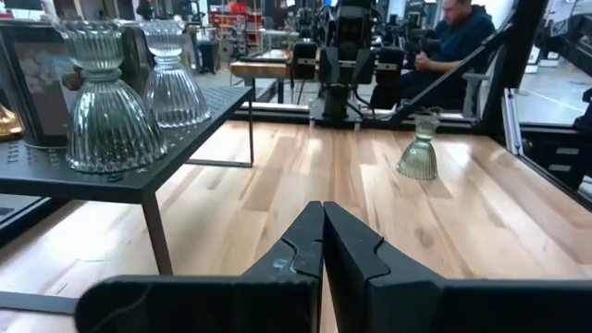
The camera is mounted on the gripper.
The z-distance from the camera to the surface at (323,312) is 26.9 centimeters.
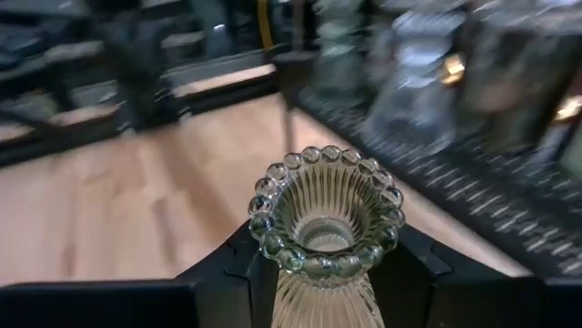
The z-distance from the camera to the surface at (409,260) is 6.8 centimeters.
